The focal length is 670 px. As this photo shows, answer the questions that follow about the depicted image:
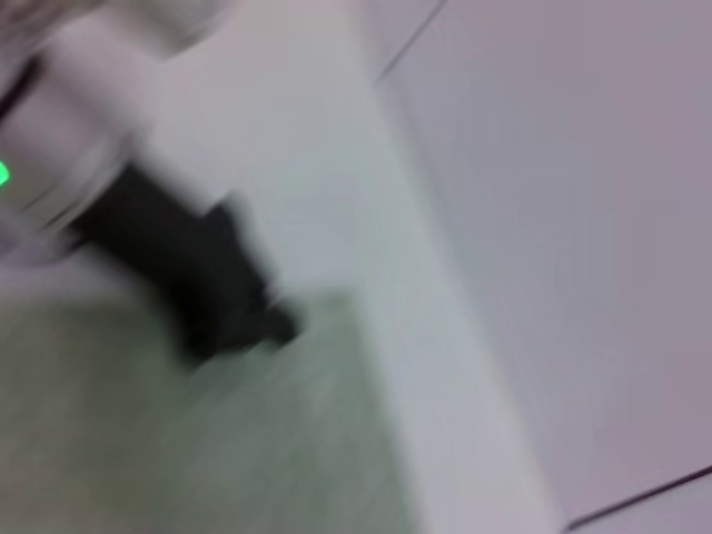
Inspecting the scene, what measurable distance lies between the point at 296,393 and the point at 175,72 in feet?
0.83

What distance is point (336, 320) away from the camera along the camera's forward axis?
1.444 feet

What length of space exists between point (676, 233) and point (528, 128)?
0.13m

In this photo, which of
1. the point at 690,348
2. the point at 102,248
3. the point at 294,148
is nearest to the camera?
the point at 102,248

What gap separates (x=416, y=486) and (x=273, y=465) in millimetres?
102

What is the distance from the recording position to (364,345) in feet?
1.47

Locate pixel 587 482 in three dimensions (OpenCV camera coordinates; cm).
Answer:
(14.9, 14.2, 45.1)

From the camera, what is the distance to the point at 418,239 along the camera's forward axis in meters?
0.55

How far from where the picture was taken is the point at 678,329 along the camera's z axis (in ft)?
1.32

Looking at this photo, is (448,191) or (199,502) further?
(448,191)

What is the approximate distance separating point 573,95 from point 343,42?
0.869 feet

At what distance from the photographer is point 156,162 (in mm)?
425

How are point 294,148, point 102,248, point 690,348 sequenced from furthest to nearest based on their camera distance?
point 294,148 → point 690,348 → point 102,248

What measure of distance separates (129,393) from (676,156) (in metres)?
0.33

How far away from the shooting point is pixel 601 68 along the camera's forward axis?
1.427ft

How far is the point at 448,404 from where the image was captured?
46.8 centimetres

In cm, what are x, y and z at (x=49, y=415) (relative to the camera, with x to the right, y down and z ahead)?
(-14.1, 6.6, 30.5)

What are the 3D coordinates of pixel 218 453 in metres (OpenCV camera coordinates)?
(-0.073, 0.094, 0.343)

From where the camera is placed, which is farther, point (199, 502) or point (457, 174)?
point (457, 174)

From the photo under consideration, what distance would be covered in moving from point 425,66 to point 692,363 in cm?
31.2

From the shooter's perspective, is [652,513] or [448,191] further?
[448,191]

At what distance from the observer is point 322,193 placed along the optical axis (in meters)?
0.51

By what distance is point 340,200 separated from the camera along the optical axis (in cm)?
51.6
